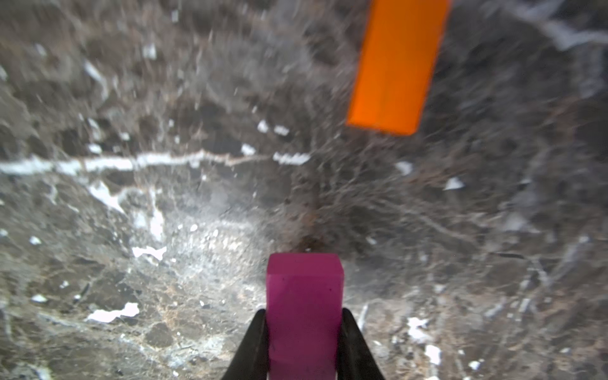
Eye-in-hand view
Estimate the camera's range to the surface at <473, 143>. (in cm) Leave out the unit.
10.8
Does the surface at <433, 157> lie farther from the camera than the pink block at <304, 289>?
yes
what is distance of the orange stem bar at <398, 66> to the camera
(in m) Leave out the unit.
0.088
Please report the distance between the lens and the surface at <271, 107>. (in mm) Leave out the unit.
104
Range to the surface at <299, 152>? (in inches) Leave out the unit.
4.3
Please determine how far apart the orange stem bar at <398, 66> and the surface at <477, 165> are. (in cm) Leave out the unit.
6.6
